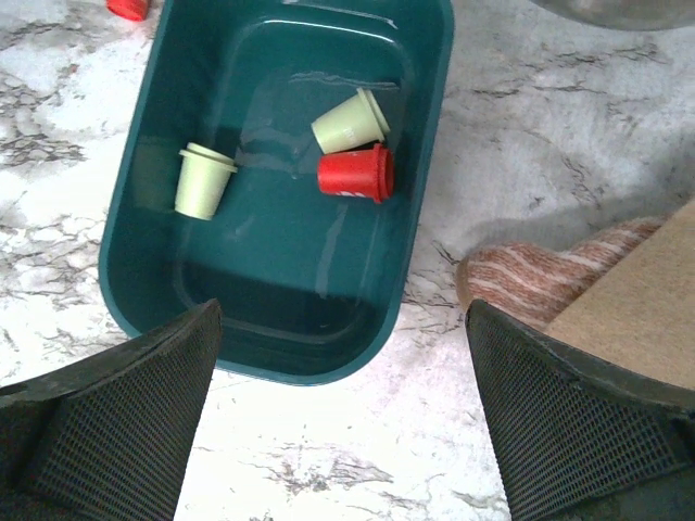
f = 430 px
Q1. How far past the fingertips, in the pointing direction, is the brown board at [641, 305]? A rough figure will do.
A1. 5 cm

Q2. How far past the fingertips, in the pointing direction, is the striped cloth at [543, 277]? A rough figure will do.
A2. 7 cm

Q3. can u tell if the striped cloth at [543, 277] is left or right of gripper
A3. right

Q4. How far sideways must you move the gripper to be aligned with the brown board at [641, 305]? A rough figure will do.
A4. 16 cm to the right

